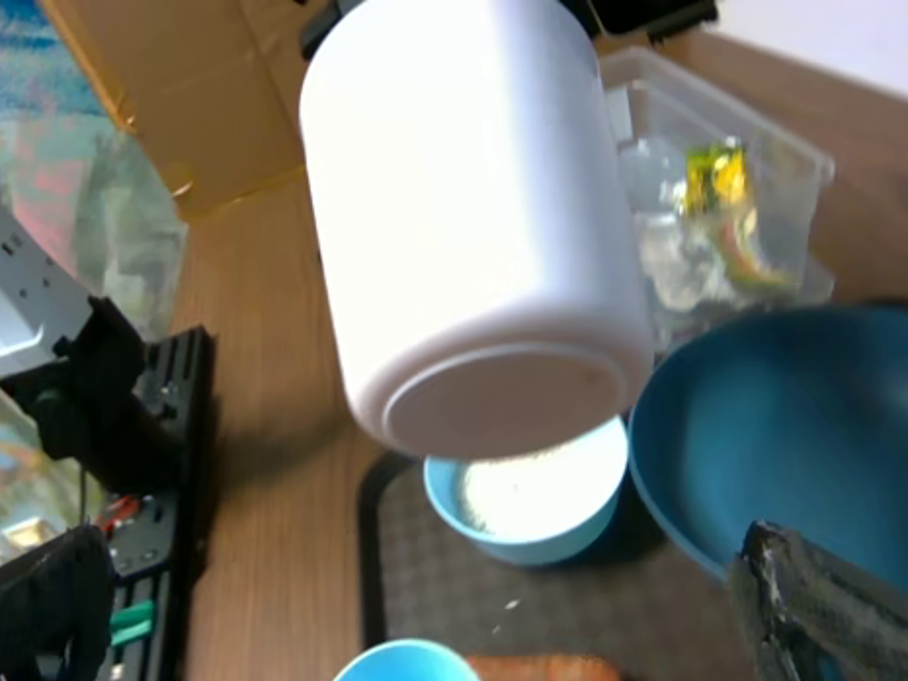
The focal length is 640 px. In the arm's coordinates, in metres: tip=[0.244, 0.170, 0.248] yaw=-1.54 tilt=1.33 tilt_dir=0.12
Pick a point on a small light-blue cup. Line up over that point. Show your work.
Small light-blue cup: pixel (411, 672)
Going straight down, the gripper lands: below the image
Gap right in the image ≈ -0.066 m
Gap up in the image ≈ 0.073 m
Image right, in the arm's axes = (cos(yaw), sin(yaw)) = (cos(-1.54), sin(-1.54)) = (0.031, -1.000)
Image up, in the arm's axes = (-sin(yaw), cos(yaw)) = (1.000, 0.031)
Move = gap right × image right + gap up × image up = -0.066 × (0.031, -1.000) + 0.073 × (1.000, 0.031) = (0.071, 0.068) m
Goal = tip + move = (0.244, 0.170) + (0.071, 0.068) = (0.315, 0.238) m
Distance to move = √(0.071² + 0.068²) = 0.098 m
Already lined up (within 0.02 m)? 0.098 ≥ 0.02, so no
